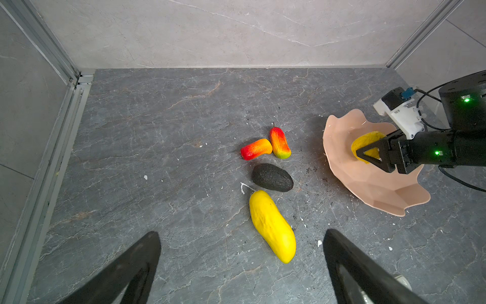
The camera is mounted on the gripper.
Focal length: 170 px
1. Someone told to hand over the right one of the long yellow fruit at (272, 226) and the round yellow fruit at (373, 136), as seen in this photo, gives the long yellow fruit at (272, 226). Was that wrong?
yes
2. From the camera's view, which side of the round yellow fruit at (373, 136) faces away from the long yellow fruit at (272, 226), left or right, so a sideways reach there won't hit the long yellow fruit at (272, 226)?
right
